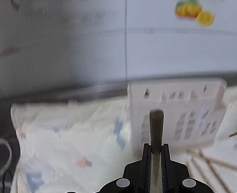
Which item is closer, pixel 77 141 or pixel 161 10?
pixel 161 10

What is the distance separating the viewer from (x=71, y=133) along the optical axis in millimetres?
389

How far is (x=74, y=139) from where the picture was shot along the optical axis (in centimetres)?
38.6

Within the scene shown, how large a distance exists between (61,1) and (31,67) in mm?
155

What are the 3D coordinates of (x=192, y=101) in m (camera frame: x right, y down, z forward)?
(0.119, 0.008, 0.261)

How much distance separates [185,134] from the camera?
12.02 inches

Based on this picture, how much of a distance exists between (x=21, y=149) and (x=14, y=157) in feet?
0.119

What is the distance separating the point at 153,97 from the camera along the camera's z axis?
0.328 m

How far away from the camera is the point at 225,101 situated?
0.406 meters

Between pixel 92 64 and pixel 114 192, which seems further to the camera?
pixel 92 64

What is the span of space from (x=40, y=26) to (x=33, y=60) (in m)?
0.077

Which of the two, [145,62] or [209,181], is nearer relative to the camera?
[209,181]

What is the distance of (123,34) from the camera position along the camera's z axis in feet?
1.098

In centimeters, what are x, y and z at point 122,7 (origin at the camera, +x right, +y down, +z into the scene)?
(0.1, -17.0, 30.3)

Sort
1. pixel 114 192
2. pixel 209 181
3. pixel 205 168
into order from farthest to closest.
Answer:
pixel 205 168 > pixel 209 181 > pixel 114 192

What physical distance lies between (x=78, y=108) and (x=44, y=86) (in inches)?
4.19

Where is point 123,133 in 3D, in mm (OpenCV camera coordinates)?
(11, 85, 398)

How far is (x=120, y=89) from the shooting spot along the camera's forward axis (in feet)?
1.230

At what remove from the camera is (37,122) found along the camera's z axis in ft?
1.217

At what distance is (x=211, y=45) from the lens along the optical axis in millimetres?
358

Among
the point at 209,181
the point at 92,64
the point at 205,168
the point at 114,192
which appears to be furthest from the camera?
the point at 92,64

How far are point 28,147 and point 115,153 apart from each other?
8.53 inches

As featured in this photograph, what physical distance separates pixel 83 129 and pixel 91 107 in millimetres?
63
